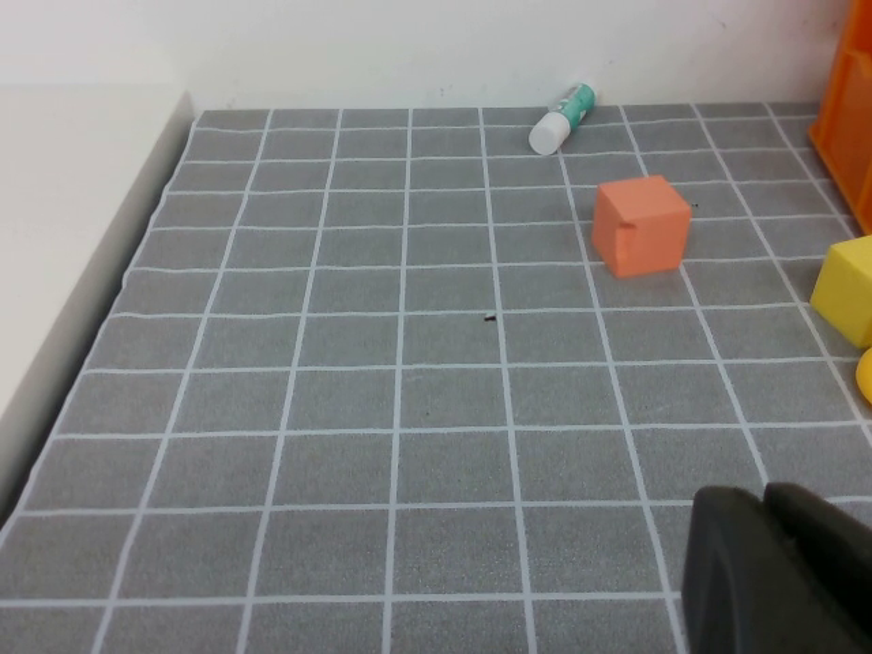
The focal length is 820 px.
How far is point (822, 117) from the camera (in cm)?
50.5
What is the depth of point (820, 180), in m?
0.50
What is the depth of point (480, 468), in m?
0.34
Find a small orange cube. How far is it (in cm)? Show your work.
Position in the image: (642, 226)
Endpoints: (592, 233), (689, 219)
Apparent size = sqrt((689 - 592)**2 + (233 - 219)**2) = 98 px
Physical size ~ 5.1 cm
Depth = focal length * physical size / apparent size = 820 * 5.1 / 98 = 42.7 cm
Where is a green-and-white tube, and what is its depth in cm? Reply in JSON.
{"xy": [562, 120], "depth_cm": 52.7}
